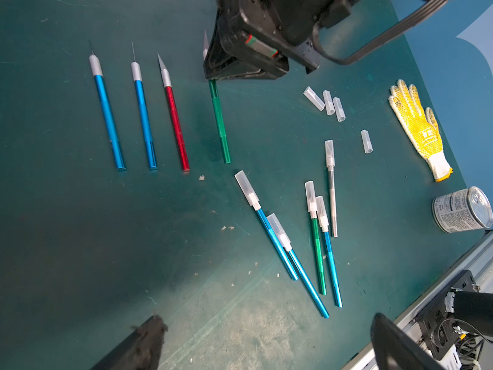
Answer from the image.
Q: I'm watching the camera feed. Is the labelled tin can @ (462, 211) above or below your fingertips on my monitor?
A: Above.
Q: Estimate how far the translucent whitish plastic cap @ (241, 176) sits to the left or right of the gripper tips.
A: Left: 3 centimetres.
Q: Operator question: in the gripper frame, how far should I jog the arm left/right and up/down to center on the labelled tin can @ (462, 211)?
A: Right: 35 centimetres, down: 10 centimetres.
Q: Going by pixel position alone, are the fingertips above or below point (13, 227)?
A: Below.
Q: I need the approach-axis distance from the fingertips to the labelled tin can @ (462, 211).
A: 26 centimetres.
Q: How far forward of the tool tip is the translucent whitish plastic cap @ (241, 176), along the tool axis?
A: 17 centimetres.
